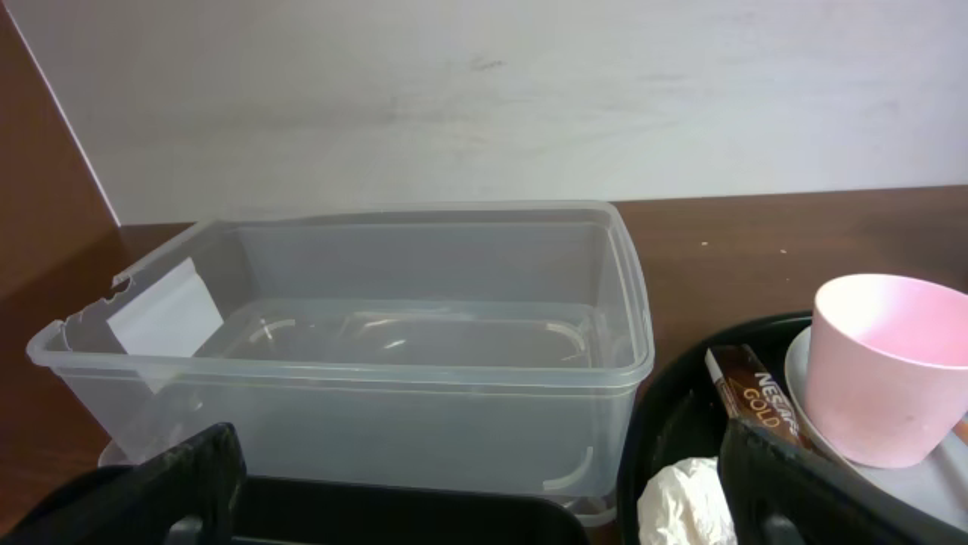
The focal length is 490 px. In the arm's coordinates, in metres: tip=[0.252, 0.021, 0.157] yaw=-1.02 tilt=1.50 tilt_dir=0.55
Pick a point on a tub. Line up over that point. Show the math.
Tub: at (409, 348)
Spot straight below the gripper: below the image
Offset right in the image ≈ -0.069 m
Offset up in the image ≈ 0.239 m
Image right, in the arm's axes = (cos(yaw), sin(yaw)) = (cos(-1.02), sin(-1.02)) = (0.523, -0.852)
Image up, in the arm's axes = (-sin(yaw), cos(yaw)) = (0.852, 0.523)
Move = offset right × image right + offset up × image up = -0.069 × (0.523, -0.852) + 0.239 × (0.852, 0.523) = (0.168, 0.184) m
Target = tip + move = (0.252, 0.021) + (0.168, 0.184) = (0.420, 0.205) m
Length of the move = √(0.168² + 0.184²) = 0.249 m
Lined up to begin with (within 0.02 m)? 0.249 ≥ 0.02, so no
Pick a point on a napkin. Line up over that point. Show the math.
Napkin: at (688, 500)
Spot straight below the gripper: below the image
Offset right in the image ≈ 0.080 m
Offset up in the image ≈ 0.067 m
Image right, in the arm's axes = (cos(yaw), sin(yaw)) = (cos(-1.02), sin(-1.02)) = (0.523, -0.852)
Image up, in the arm's axes = (-sin(yaw), cos(yaw)) = (0.852, 0.523)
Move = offset right × image right + offset up × image up = 0.080 × (0.523, -0.852) + 0.067 × (0.852, 0.523) = (0.099, -0.033) m
Target = tip + move = (0.252, 0.021) + (0.099, -0.033) = (0.351, -0.012) m
Length of the move = √(0.099² + (-0.033)²) = 0.104 m
Lined up to begin with (within 0.02 m)? 0.104 ≥ 0.02, so no
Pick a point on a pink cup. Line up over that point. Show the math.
Pink cup: at (887, 364)
Spot straight below the gripper: below the image
Offset right in the image ≈ 0.178 m
Offset up in the image ≈ 0.106 m
Image right, in the arm's axes = (cos(yaw), sin(yaw)) = (cos(-1.02), sin(-1.02)) = (0.523, -0.852)
Image up, in the arm's axes = (-sin(yaw), cos(yaw)) = (0.852, 0.523)
Move = offset right × image right + offset up × image up = 0.178 × (0.523, -0.852) + 0.106 × (0.852, 0.523) = (0.183, -0.096) m
Target = tip + move = (0.252, 0.021) + (0.183, -0.096) = (0.435, -0.075) m
Length of the move = √(0.183² + (-0.096)²) = 0.207 m
Lined up to begin with (within 0.02 m)? 0.207 ≥ 0.02, so no
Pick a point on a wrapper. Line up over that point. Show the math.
Wrapper: at (750, 395)
Spot straight below the gripper: below the image
Offset right in the image ≈ 0.151 m
Offset up in the image ≈ 0.152 m
Image right, in the arm's axes = (cos(yaw), sin(yaw)) = (cos(-1.02), sin(-1.02)) = (0.523, -0.852)
Image up, in the arm's axes = (-sin(yaw), cos(yaw)) = (0.852, 0.523)
Move = offset right × image right + offset up × image up = 0.151 × (0.523, -0.852) + 0.152 × (0.852, 0.523) = (0.208, -0.049) m
Target = tip + move = (0.252, 0.021) + (0.208, -0.049) = (0.460, -0.028) m
Length of the move = √(0.208² + (-0.049)²) = 0.214 m
Lined up to begin with (within 0.02 m)? 0.214 ≥ 0.02, so no
